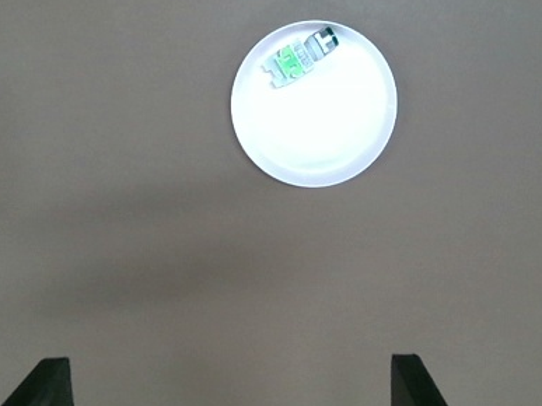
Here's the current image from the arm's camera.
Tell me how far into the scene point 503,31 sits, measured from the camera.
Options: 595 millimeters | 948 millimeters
595 millimeters
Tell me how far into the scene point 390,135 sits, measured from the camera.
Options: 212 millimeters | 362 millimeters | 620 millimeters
620 millimeters
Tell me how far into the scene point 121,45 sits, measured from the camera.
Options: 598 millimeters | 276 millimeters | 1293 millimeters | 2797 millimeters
598 millimeters
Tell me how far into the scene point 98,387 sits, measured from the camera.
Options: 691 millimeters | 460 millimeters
691 millimeters
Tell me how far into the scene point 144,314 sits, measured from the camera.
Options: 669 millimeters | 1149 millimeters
669 millimeters
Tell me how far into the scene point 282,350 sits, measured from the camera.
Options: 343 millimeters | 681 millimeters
681 millimeters
